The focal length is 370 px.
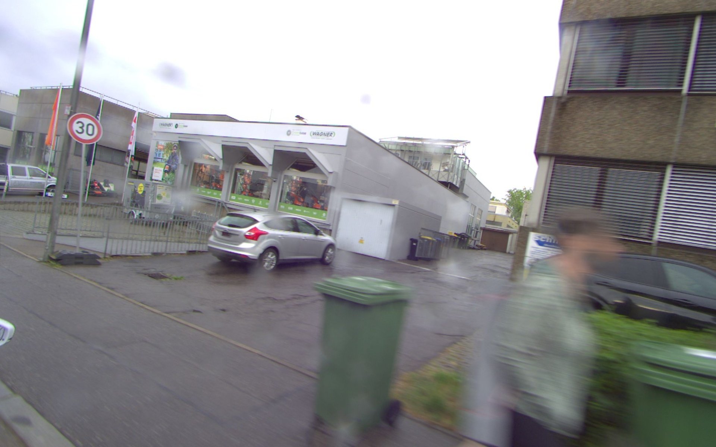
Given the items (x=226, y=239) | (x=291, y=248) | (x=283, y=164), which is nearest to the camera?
(x=226, y=239)

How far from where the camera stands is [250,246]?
8.87 metres

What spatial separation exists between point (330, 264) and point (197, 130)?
47.9ft

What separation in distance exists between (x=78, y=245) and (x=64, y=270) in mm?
5099

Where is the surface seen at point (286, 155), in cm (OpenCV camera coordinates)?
(-345, -356, 1738)

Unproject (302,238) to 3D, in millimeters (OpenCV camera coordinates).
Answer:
(-1592, 124, 10282)

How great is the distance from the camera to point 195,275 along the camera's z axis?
8501 mm

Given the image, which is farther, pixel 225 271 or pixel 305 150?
pixel 305 150

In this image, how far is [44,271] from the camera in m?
6.74

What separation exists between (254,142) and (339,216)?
21.7 ft

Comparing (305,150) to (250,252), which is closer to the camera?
(250,252)

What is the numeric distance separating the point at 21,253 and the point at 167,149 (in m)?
16.1

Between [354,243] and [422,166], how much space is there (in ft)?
64.8

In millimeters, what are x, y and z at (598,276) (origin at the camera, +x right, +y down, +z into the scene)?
(959, 168, 1478)

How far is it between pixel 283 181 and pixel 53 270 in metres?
12.0

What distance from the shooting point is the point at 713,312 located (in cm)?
529

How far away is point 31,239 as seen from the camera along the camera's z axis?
32.7 feet

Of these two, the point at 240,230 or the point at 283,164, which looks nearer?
the point at 240,230

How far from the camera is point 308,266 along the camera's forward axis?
1112 cm

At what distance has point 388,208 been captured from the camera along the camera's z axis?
15.3 m

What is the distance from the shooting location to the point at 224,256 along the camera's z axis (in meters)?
8.92

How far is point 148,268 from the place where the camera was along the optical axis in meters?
8.41

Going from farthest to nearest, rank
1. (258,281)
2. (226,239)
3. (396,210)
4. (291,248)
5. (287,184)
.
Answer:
(287,184)
(396,210)
(291,248)
(226,239)
(258,281)
